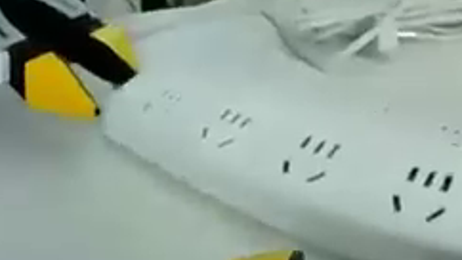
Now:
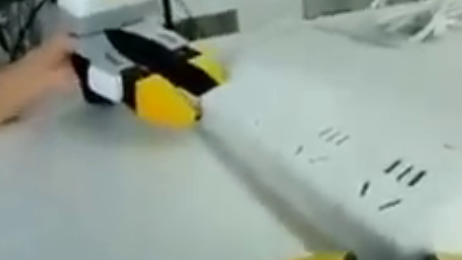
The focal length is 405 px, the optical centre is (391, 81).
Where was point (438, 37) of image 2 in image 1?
[385, 50]
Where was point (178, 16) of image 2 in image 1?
out of view
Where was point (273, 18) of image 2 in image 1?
out of view
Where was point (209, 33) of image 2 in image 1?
out of view
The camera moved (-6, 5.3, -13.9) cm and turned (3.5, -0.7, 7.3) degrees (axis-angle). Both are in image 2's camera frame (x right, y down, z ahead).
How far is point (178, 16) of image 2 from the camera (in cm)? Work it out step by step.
Same point in image 1: out of view, so can't triangulate
Depth by eye ≈ 186.8 cm
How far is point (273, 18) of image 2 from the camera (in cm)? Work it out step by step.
Same point in image 1: out of view, so can't triangulate
Depth by eye ≈ 212.0 cm
